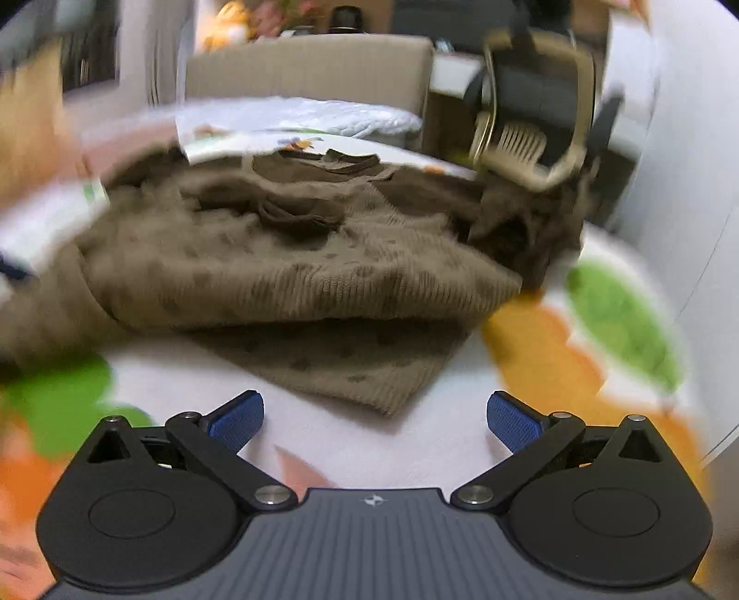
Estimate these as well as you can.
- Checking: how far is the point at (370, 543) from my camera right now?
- 4.5 centimetres
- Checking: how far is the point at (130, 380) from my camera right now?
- 15.8 centimetres
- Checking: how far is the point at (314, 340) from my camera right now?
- 18.3 centimetres
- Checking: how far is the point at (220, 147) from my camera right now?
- 51.9 centimetres
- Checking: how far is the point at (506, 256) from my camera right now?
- 23.4 centimetres
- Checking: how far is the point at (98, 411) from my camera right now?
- 13.8 centimetres
